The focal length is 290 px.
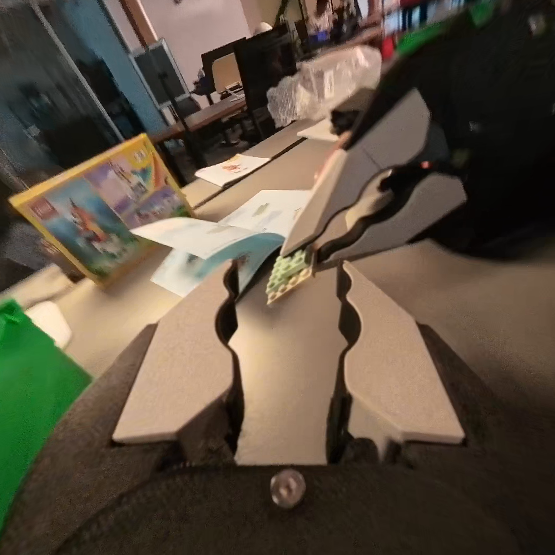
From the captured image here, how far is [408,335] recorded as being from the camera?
3.39 inches

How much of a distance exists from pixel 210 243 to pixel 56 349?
0.163m

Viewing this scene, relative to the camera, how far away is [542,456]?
0.414ft

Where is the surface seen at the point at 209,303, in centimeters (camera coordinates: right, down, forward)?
(-2.4, 1.0, 10.3)

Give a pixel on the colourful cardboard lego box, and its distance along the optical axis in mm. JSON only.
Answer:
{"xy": [96, 208], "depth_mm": 420}

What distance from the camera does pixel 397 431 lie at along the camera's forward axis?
2.36 inches

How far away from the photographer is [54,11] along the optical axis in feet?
15.475

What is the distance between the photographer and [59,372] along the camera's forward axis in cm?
24.1

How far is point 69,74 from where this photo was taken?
16.351 feet

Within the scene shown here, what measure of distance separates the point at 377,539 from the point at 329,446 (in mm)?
139

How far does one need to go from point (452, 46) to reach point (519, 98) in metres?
0.041

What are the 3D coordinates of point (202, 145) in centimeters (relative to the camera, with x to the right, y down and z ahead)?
(-107.2, -191.2, 438.7)

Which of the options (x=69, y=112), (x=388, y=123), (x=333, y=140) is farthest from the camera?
(x=69, y=112)

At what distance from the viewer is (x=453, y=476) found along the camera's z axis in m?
0.052

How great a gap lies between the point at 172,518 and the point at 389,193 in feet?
0.617

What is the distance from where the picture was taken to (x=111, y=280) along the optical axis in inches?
17.73

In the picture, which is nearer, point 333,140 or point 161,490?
point 161,490

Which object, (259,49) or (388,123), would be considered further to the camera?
(259,49)

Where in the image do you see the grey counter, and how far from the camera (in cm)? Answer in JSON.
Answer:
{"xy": [467, 320], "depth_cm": 19.3}
